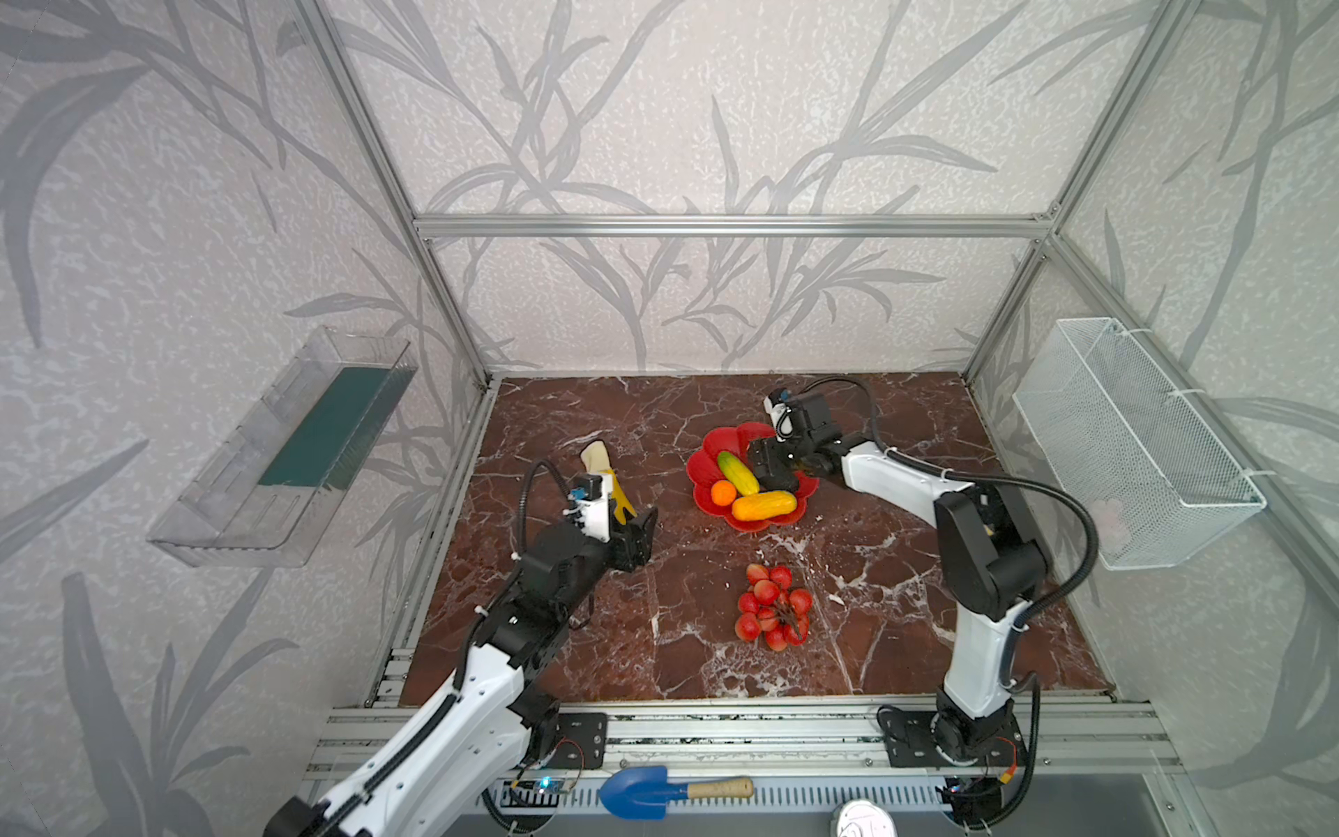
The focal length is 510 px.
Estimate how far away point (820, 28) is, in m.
0.753
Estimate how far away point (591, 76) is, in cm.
79.6
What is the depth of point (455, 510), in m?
1.022
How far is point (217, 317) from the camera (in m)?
0.602
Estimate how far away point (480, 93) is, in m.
0.809
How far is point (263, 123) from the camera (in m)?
0.661
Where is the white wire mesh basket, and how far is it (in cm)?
(1164, 496), 61.7 cm
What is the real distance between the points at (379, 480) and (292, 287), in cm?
34.9
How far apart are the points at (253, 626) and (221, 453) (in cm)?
22.8
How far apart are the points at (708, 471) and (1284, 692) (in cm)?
83.7
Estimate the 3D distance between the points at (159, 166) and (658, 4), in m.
0.631
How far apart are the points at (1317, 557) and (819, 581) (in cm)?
59.8
